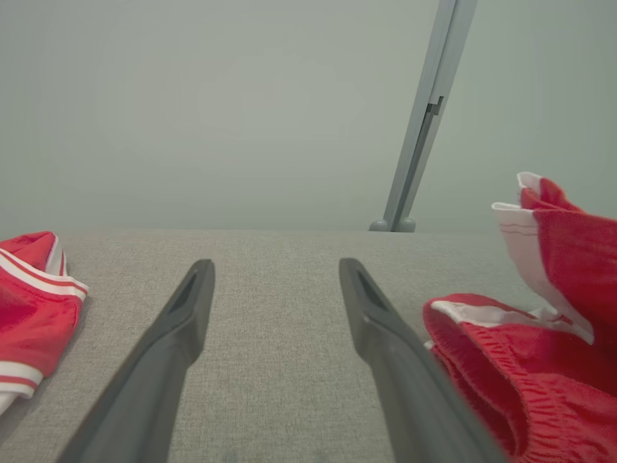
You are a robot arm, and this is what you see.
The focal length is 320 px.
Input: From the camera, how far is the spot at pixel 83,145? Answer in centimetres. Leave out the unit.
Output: 56
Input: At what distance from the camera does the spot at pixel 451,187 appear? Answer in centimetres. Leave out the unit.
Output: 74
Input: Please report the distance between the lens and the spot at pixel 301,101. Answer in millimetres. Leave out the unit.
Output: 588
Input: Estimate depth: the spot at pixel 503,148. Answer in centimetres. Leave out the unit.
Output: 70
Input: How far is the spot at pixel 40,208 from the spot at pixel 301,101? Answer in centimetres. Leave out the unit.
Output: 57
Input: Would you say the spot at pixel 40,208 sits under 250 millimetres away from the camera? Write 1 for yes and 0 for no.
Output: 0
